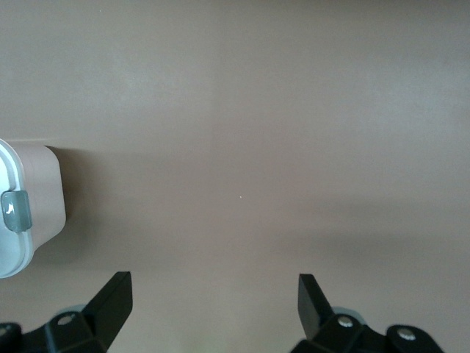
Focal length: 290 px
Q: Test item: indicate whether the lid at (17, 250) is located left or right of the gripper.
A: left
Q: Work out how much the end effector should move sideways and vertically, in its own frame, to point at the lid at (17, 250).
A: 33.7 centimeters to the left, then 8.9 centimeters down.
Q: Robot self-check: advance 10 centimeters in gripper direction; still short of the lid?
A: Yes.
